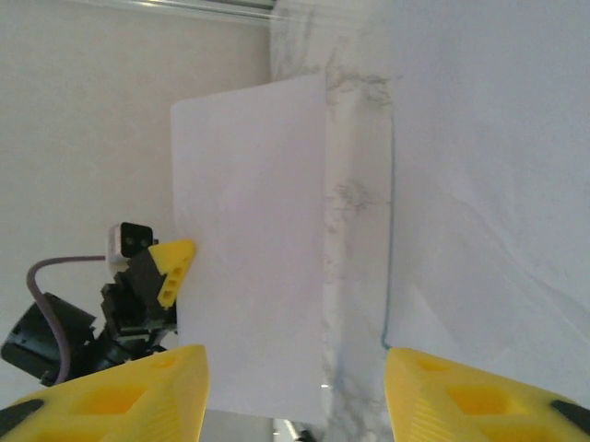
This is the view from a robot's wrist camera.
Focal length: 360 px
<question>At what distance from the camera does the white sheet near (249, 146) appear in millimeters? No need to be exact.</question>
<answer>314</answer>
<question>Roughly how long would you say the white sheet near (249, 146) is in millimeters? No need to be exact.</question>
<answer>286</answer>
